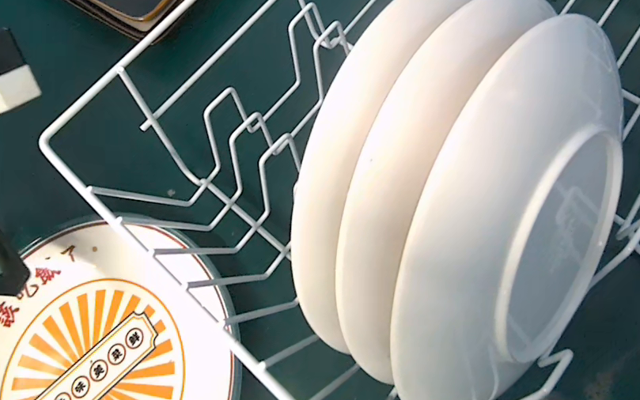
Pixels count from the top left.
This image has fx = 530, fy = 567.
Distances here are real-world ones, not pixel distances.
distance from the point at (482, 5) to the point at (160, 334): 0.275 m
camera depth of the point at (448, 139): 0.203 m
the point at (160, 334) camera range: 0.361 m
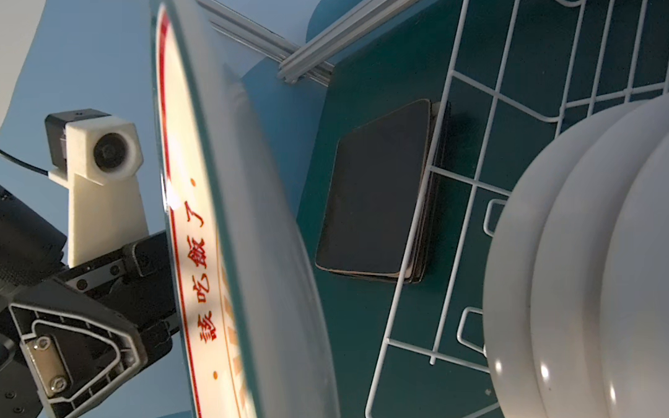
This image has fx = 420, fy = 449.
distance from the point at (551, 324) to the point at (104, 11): 0.820 m
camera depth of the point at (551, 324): 0.167 m
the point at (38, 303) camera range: 0.216 m
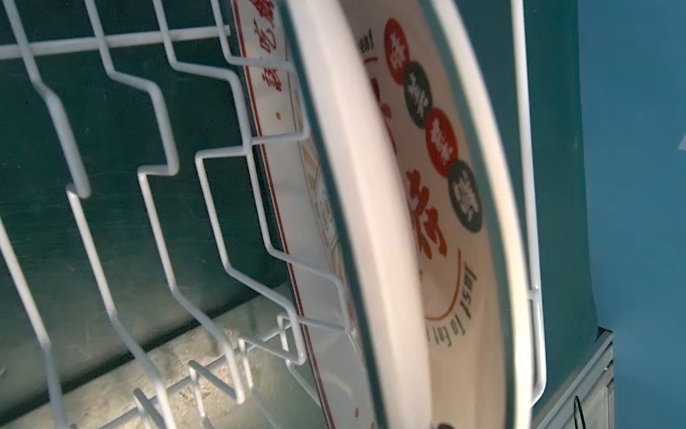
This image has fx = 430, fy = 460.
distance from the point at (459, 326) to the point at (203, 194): 0.153 m
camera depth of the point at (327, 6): 0.071 m
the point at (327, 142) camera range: 0.067 m
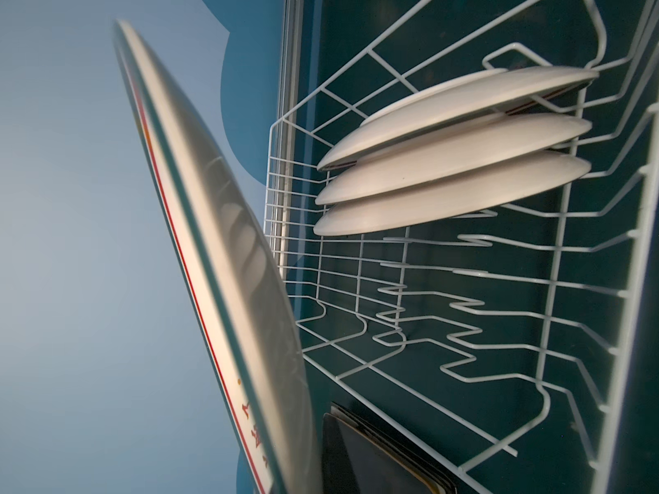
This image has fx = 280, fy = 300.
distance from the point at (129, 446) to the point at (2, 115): 0.478 m
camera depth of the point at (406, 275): 0.361 m
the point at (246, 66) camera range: 0.523 m
